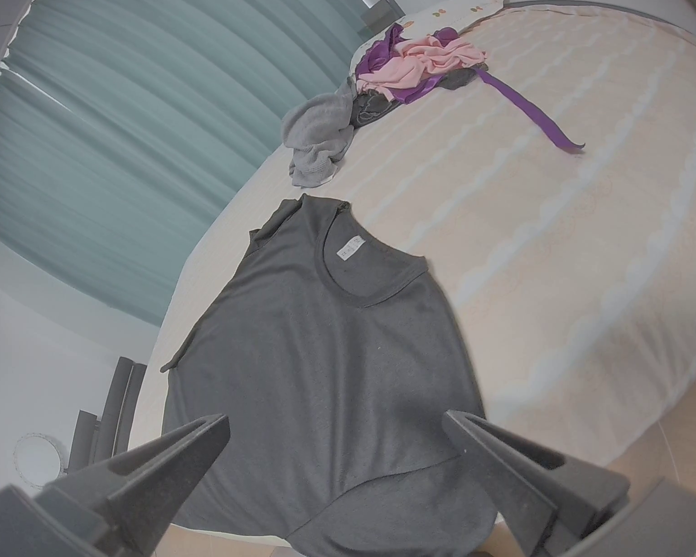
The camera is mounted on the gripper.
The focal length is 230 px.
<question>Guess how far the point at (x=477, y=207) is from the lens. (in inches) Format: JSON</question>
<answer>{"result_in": 7.5}</answer>
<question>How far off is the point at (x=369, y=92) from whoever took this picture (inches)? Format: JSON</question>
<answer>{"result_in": 17.4}</answer>
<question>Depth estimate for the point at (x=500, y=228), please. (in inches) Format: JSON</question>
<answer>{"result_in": 6.5}</answer>
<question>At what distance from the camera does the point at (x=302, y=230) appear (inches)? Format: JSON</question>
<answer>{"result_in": 14.0}</answer>
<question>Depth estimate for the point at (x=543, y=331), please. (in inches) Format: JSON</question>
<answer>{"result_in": 4.5}</answer>
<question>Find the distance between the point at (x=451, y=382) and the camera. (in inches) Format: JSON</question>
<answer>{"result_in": 5.1}</answer>
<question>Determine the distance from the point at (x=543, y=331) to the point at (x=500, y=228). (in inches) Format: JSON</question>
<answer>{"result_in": 3.4}</answer>
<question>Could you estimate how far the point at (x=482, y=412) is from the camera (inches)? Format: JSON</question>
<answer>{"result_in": 4.4}</answer>
